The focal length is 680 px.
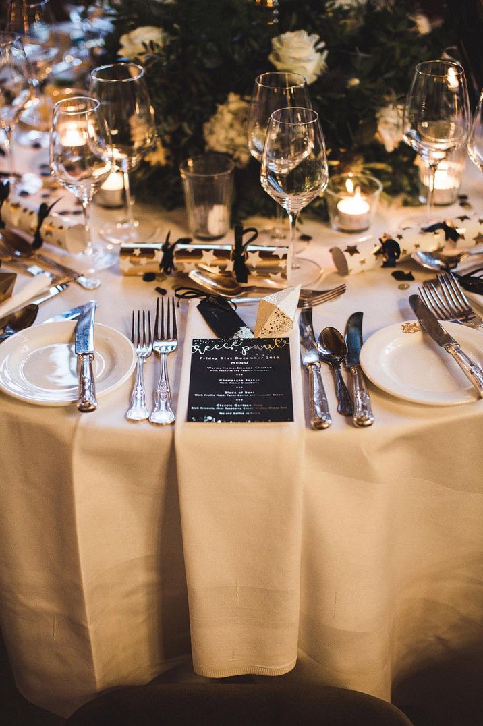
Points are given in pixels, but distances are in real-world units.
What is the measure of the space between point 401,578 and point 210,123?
3.54 feet

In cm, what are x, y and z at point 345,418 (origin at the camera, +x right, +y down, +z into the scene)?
(16, 8, 101)

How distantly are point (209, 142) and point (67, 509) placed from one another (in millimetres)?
942

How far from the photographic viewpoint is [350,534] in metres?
1.05

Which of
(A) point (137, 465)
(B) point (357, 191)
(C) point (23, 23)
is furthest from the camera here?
(C) point (23, 23)

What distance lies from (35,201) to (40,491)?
92cm

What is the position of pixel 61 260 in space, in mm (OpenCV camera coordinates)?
(-399, -227, 1502)

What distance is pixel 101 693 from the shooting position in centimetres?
124

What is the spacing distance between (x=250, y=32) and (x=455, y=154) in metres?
0.56

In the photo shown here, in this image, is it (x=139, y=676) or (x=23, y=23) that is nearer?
(x=139, y=676)

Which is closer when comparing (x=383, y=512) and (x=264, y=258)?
(x=383, y=512)

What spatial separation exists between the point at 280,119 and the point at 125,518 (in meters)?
0.75

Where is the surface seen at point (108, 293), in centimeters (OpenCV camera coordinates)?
(-27, -14, 136)

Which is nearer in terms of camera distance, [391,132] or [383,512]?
[383,512]

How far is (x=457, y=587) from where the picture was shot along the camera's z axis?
1221 millimetres

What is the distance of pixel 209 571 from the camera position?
1.07 meters

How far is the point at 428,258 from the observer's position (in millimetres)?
1420

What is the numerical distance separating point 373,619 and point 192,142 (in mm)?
1147

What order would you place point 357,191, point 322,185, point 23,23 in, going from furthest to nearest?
point 23,23 → point 357,191 → point 322,185

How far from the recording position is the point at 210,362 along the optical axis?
1120 mm

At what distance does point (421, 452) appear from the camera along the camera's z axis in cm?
104

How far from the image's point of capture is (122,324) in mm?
1255

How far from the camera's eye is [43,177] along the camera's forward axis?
1.85 meters
